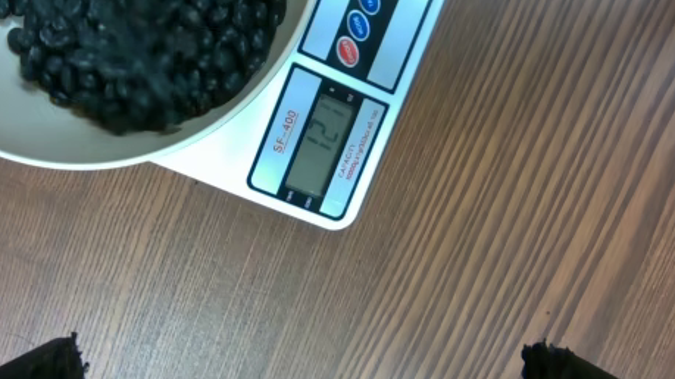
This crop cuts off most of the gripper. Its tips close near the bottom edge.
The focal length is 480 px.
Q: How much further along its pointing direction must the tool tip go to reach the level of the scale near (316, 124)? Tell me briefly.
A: About 17.1 centimetres along the axis.
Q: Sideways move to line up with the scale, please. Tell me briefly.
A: Close to 0.1 centimetres to the right.
